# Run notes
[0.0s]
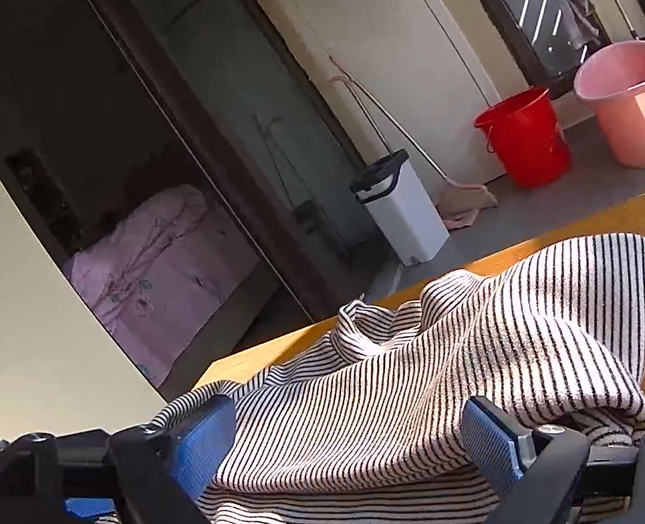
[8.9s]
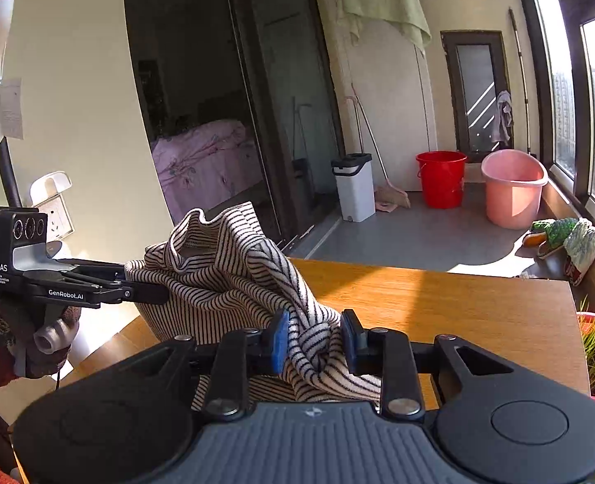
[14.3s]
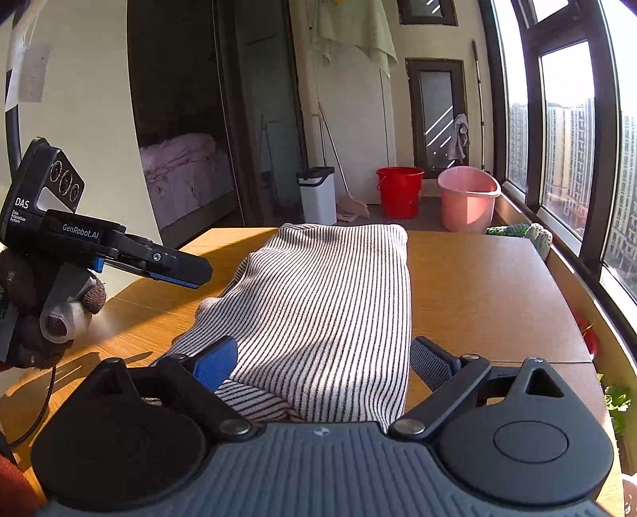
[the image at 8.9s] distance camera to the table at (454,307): 0.31 metres
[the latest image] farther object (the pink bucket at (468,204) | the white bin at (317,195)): The white bin
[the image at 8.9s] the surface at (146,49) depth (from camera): 1.29 metres
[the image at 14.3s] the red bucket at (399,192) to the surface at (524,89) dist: 1.14 metres
